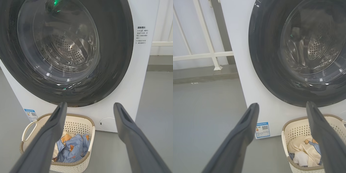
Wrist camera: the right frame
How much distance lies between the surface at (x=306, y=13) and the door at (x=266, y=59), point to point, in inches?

7.6 in

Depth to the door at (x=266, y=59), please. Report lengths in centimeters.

38.5 cm

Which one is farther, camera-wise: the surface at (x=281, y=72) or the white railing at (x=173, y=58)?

the white railing at (x=173, y=58)

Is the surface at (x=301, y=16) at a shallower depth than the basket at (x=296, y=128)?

yep

